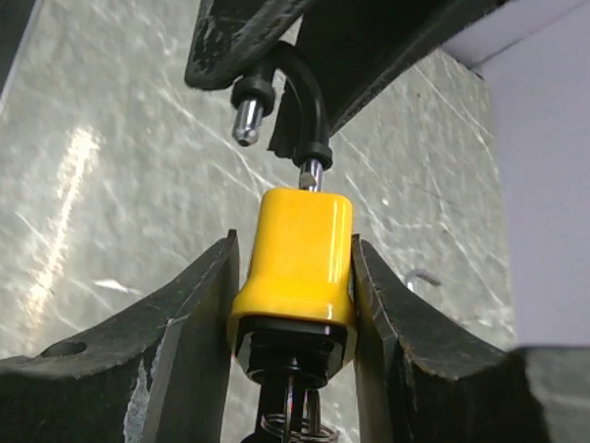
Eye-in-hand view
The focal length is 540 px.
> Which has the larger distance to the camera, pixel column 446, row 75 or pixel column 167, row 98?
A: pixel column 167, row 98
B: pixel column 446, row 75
B: pixel column 446, row 75
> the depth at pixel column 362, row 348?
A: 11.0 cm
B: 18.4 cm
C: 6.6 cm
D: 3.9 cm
A: 11.0 cm
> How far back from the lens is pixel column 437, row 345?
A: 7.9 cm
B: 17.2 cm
A: 7.9 cm
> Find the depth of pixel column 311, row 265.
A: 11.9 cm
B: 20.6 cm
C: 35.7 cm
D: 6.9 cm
A: 11.9 cm
